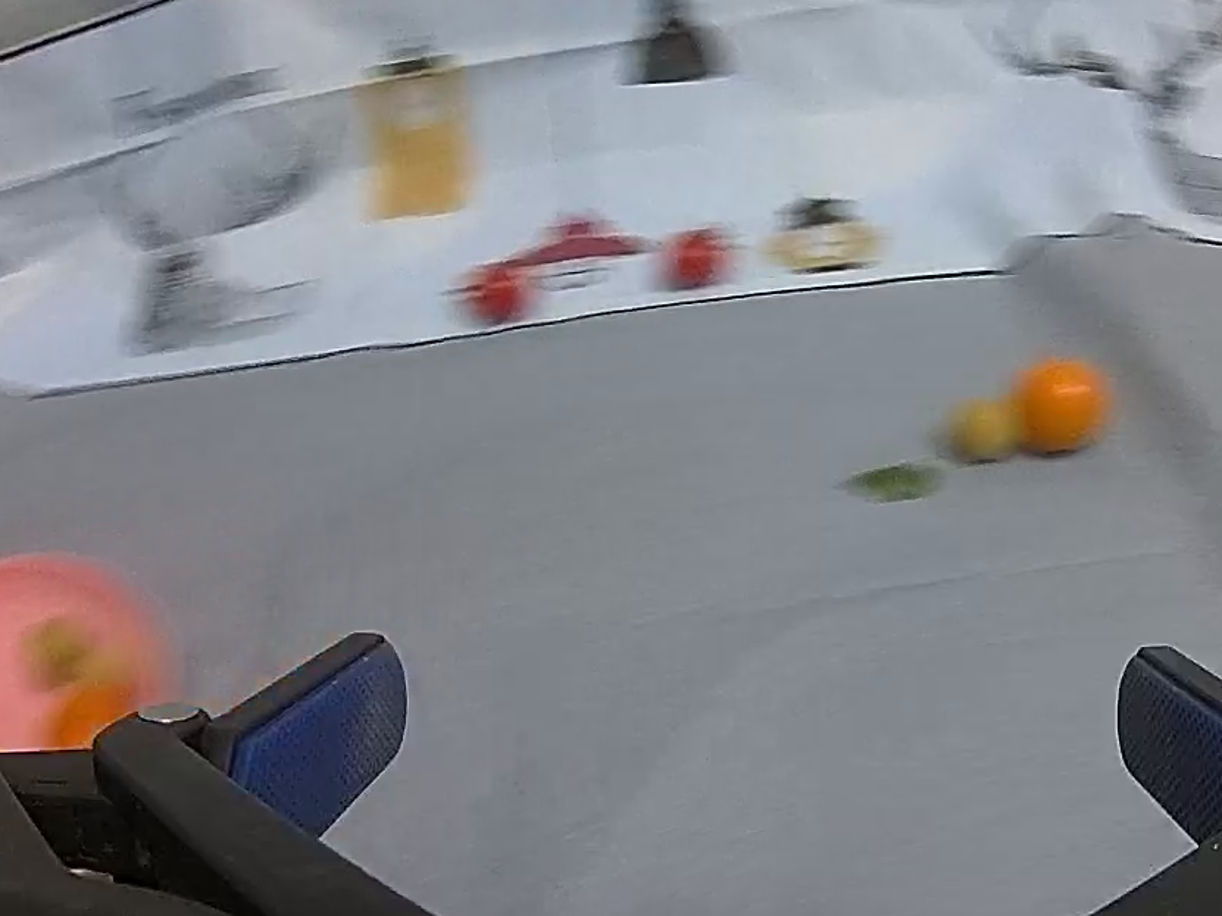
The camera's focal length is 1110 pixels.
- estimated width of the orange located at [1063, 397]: 4.0 centimetres.
